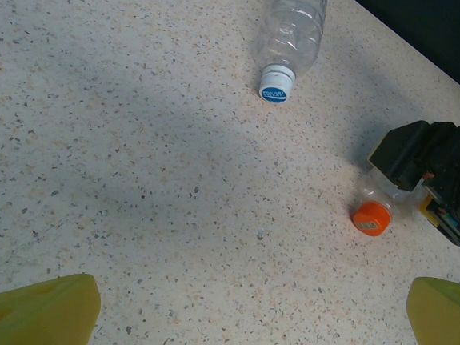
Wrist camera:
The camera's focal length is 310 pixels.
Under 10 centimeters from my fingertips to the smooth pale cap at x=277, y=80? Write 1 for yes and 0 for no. 0
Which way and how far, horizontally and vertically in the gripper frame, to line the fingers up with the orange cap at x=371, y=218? right by 11.0 centimeters, down by 9.1 centimeters
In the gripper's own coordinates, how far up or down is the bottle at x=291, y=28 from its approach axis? up by 6.6 centimeters
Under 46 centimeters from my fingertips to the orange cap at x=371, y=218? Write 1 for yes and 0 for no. 1
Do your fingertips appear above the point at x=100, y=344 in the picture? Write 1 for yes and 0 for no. 1
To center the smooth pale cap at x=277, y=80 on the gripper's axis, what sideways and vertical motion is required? right by 2.1 centimeters, up by 2.3 centimeters
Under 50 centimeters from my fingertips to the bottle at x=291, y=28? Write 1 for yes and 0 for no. 1
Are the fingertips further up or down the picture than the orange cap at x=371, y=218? down
